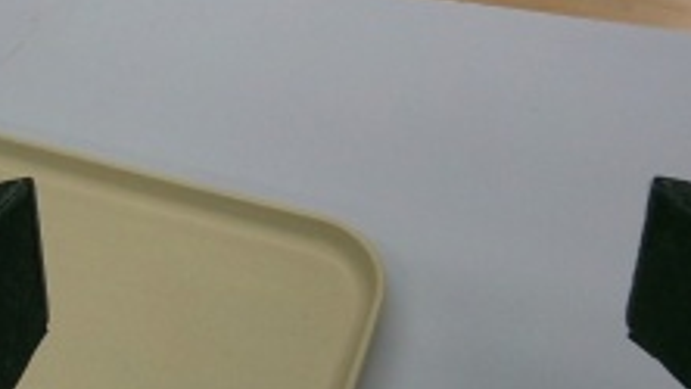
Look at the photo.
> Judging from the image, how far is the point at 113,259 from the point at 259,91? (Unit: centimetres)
Around 12.7 cm, point to point.
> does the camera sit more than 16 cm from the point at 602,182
yes
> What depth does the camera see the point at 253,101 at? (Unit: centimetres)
34.2 cm.
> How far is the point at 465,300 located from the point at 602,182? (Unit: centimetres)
That's roughly 9.4 cm.
